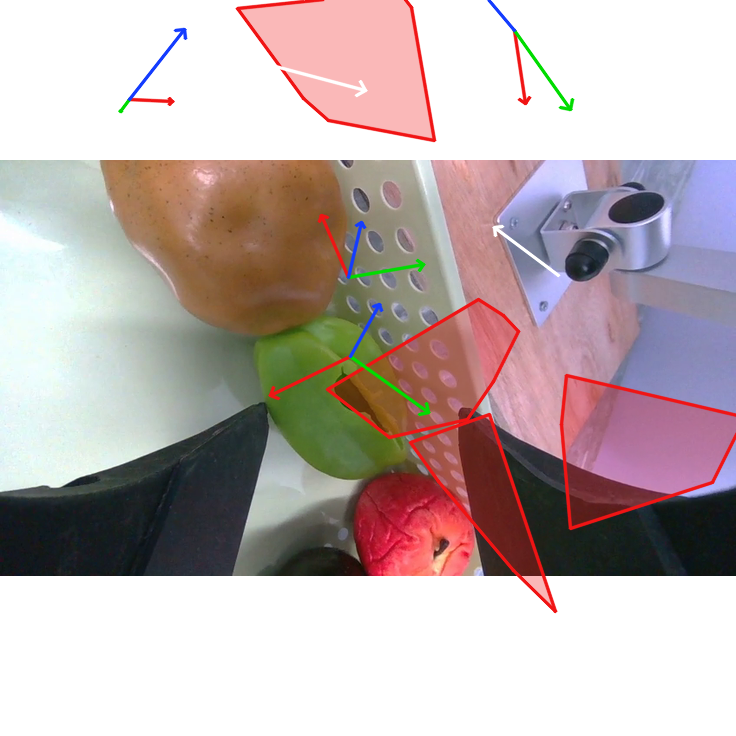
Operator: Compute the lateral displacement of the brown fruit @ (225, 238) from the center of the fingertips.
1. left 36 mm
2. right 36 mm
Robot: 1
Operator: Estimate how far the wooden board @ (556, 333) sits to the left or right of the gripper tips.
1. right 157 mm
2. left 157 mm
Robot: 1
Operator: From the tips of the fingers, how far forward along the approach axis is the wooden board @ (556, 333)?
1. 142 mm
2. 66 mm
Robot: 1
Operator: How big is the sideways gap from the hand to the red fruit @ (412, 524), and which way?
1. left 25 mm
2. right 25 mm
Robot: 2
